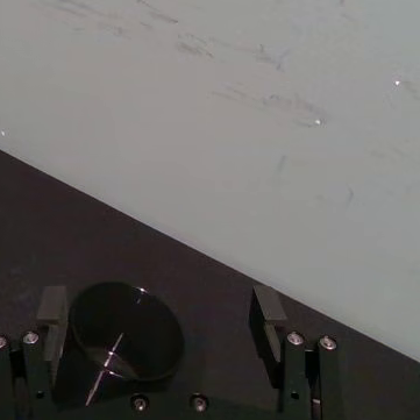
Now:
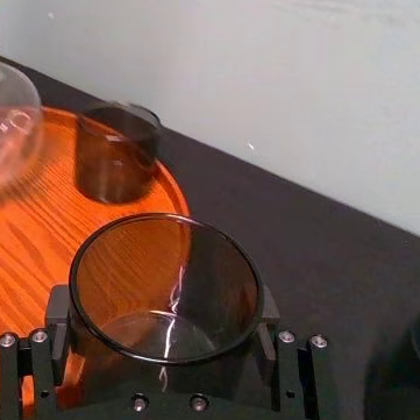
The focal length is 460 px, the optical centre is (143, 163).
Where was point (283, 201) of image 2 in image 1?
[23, 187]
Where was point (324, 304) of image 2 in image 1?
[35, 282]
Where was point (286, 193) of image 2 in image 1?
[29, 179]
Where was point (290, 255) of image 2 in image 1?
[15, 238]
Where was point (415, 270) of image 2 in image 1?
[125, 248]
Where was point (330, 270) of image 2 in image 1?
[50, 251]
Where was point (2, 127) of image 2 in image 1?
out of view
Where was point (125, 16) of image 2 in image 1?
out of view
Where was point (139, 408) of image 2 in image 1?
on the gripper
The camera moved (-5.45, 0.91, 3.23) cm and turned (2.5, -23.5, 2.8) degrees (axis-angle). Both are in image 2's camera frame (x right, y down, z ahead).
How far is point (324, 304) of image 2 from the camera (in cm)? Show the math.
In image 1: (35, 282)
Lens distortion: small
Corrected for the turn = (35, 282) rotated by (-2.5, 23.5, -2.8) degrees = (233, 303)
Disparity in x = 233 − 324 = -91 px
Pixels from centre = 233 − 143 = 90 px
Depth = (focal length × move right − pixels from centre × move ahead) / disparity = (460 × (-5.45) − 90 × 3.23) / (-91) = (-2507 − 290.7) / (-91) = -2797.7 / (-91) = 30.7 cm
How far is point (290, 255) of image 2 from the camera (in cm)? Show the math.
In image 1: (15, 238)
Lens distortion: small
Corrected for the turn = (15, 238) rotated by (-2.5, 23.5, -2.8) degrees = (211, 258)
Disparity in x = 211 − 290 = -79 px
Pixels from centre = 211 − 143 = 68 px
Depth = (focal length × move right − pixels from centre × move ahead) / disparity = (460 × (-5.45) − 68 × 3.23) / (-79) = (-2507 − 219.64) / (-79) = -2726.64 / (-79) = 34.5 cm
